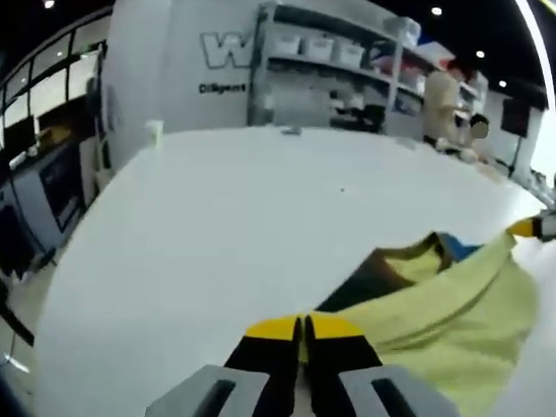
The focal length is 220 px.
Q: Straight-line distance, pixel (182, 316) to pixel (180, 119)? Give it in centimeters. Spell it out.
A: two hundred thirty-eight centimetres
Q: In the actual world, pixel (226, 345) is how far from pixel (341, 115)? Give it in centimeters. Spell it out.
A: two hundred twenty-eight centimetres
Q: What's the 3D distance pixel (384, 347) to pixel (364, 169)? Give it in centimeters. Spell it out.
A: forty-six centimetres
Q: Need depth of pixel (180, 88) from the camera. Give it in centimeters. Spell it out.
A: one hundred eighty-nine centimetres
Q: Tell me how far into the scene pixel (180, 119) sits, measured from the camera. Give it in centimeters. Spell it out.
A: two hundred five centimetres
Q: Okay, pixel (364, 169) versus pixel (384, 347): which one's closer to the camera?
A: pixel (384, 347)
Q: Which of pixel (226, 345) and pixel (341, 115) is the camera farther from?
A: pixel (341, 115)
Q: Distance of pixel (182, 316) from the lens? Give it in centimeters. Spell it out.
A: seventeen centimetres
